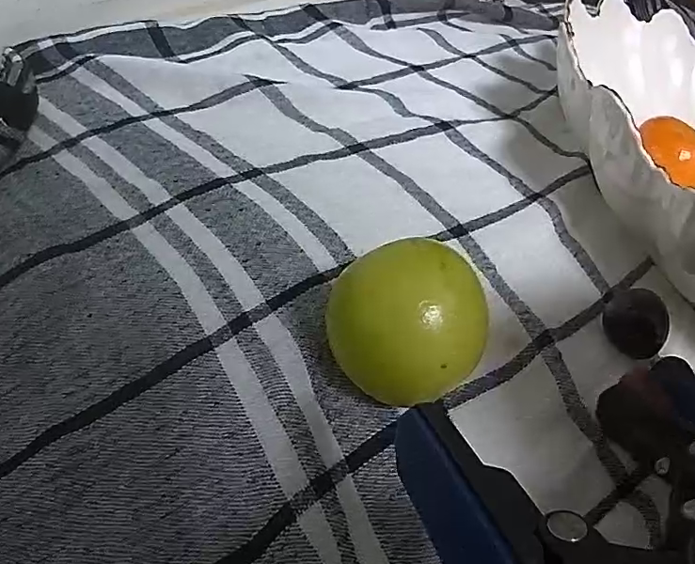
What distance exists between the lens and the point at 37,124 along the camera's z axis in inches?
9.38

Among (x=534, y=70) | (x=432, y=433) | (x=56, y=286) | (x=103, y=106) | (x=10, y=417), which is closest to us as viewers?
(x=432, y=433)

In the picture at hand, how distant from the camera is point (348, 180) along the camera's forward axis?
0.815ft

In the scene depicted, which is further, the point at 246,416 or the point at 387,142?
the point at 387,142

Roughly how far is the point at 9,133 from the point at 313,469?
0.611ft

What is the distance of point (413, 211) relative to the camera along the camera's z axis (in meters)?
0.243

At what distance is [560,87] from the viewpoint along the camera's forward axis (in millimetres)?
263

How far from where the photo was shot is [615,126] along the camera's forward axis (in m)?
0.209

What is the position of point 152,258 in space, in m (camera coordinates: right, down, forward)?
(-0.069, -0.008, 0.199)

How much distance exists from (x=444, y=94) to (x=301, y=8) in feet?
0.371

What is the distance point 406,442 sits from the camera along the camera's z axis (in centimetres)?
11.7

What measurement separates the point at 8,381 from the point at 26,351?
0.041 feet

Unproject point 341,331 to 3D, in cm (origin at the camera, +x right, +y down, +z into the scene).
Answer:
(-0.1, 1.3, 15.6)

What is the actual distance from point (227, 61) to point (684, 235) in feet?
0.794

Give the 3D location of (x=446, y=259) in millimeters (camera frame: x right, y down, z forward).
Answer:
(29, -6, 165)

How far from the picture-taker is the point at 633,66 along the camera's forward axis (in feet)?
1.077

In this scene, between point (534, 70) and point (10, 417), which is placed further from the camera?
point (534, 70)

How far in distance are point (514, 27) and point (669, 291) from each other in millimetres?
251

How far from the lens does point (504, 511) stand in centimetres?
8.5

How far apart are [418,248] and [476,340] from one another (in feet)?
0.102

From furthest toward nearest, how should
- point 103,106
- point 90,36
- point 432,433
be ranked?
point 90,36
point 103,106
point 432,433

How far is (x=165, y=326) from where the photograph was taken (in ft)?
0.593

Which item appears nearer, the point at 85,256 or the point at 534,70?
the point at 85,256
